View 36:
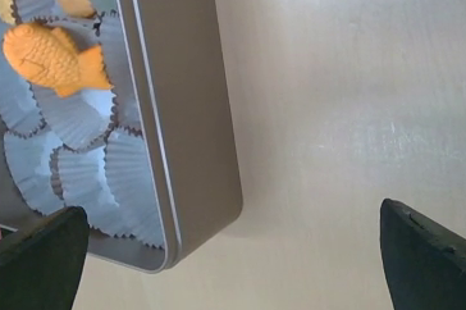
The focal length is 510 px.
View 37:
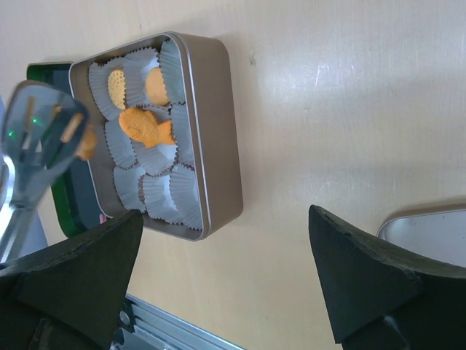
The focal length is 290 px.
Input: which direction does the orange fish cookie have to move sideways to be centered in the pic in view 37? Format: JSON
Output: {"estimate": "right"}
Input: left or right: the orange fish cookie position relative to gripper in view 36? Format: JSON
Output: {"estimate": "left"}
